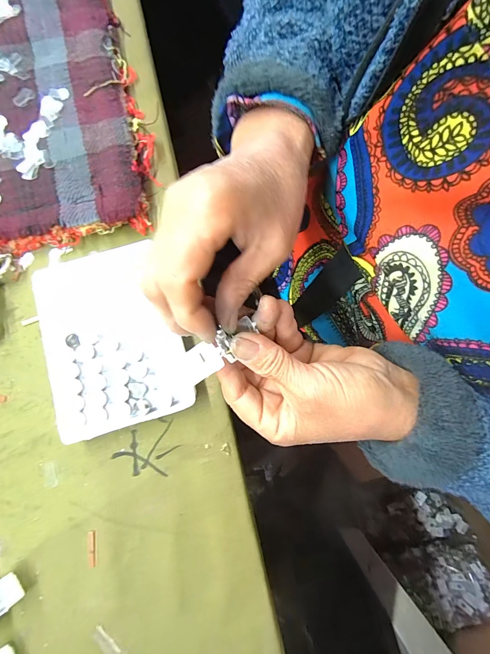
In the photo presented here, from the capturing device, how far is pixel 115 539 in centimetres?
21.5

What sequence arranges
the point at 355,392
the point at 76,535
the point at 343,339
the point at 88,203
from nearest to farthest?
the point at 355,392
the point at 76,535
the point at 88,203
the point at 343,339

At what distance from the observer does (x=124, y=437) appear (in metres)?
0.230

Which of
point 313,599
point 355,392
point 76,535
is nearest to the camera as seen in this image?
point 355,392

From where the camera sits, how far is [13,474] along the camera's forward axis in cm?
22.4

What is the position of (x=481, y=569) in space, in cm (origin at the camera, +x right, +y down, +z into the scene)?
(50.2, 51.5, 67.3)

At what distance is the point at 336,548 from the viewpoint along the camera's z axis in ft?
2.370

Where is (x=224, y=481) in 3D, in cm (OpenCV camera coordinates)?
(-1.5, 10.8, 22.2)

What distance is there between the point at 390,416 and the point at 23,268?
0.976 ft

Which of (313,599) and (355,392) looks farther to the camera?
(313,599)

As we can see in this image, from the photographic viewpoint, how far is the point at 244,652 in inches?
7.82

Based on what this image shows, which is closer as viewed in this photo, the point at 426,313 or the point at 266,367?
the point at 266,367

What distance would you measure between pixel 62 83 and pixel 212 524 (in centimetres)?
37.4

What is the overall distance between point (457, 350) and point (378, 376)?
0.063 m

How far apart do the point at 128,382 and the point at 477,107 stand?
251 millimetres

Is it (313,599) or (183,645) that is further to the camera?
(313,599)

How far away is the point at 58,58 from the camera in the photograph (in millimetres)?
280

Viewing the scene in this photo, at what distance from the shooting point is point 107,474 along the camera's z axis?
0.224m

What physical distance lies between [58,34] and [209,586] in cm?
46.4

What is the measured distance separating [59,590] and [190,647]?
0.306ft

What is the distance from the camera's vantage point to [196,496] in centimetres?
22.0

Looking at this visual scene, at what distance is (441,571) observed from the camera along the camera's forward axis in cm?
67.3

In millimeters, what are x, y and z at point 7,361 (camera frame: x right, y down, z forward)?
(-182, 26, 243)
